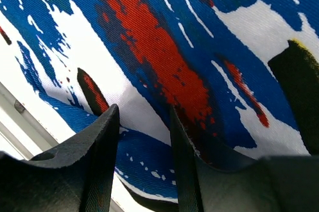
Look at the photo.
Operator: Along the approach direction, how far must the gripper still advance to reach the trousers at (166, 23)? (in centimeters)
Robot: The trousers at (166, 23): 2.8cm.
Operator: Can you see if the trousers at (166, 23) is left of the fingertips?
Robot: No.
